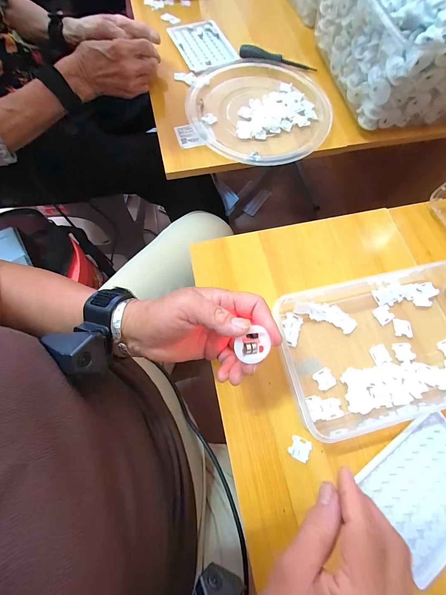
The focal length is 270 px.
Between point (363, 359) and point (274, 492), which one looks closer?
point (274, 492)

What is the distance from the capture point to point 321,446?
0.956 ft

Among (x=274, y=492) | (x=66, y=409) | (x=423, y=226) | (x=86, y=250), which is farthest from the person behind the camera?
(x=86, y=250)

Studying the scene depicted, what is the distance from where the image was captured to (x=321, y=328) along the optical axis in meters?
0.330

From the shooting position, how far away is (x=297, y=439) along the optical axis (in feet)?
0.963

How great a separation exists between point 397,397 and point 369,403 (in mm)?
33

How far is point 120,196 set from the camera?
61.0 centimetres

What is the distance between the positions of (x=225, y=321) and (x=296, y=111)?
411 millimetres

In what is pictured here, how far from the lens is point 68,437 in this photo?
203 millimetres

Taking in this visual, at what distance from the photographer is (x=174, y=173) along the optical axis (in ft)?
1.345

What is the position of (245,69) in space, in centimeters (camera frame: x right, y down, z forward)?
(4.2, -41.0, 46.5)

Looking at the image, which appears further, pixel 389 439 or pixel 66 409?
pixel 389 439

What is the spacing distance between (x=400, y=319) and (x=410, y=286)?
0.166ft

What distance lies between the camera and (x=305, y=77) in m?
0.462

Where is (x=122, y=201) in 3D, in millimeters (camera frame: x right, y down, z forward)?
(-229, -223, 628)

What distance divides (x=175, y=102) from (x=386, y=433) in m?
0.613

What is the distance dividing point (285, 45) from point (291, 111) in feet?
1.041

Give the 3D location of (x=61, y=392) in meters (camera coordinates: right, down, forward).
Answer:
(-0.120, 0.070, 0.216)

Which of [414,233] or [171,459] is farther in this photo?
[414,233]

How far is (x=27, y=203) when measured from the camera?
61.2cm

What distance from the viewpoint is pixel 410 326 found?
325 millimetres

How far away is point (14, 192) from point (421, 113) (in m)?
0.768

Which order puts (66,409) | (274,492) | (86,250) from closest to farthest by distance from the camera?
(66,409)
(274,492)
(86,250)
